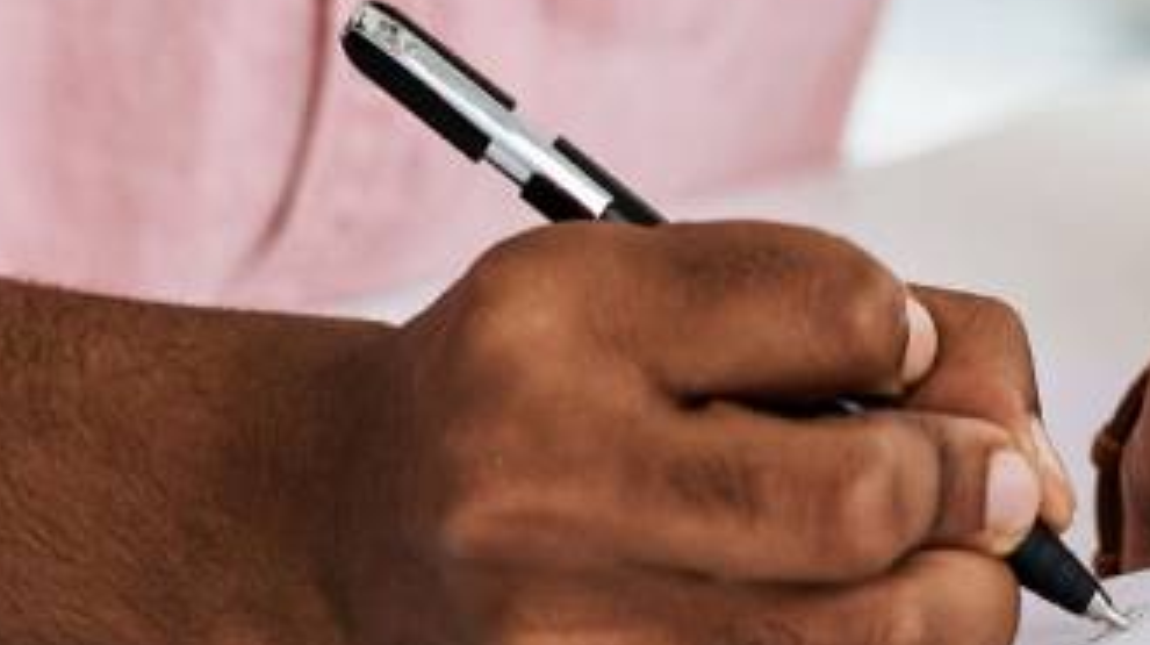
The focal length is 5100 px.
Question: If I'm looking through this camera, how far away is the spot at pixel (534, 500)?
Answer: 66.1 cm

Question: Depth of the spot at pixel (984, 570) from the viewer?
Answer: 68.0 cm

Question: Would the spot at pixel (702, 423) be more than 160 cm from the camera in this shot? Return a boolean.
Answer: false

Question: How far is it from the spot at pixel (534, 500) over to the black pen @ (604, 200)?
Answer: 10.8 cm

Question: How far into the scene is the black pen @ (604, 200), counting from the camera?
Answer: 76.0 cm

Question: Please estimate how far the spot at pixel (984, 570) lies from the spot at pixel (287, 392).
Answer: 11.2 cm

